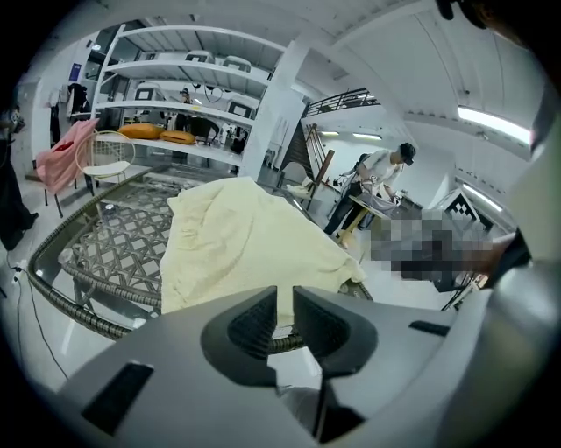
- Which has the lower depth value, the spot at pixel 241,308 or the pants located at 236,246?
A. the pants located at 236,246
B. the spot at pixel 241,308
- B
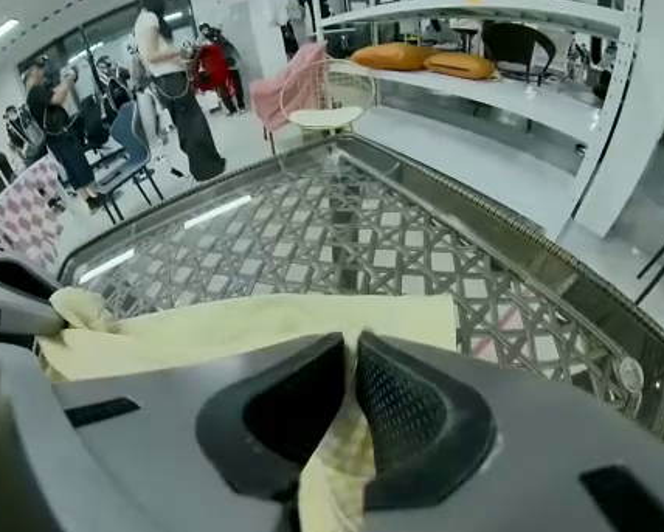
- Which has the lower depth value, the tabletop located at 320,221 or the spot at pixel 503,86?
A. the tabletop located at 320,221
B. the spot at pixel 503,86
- A
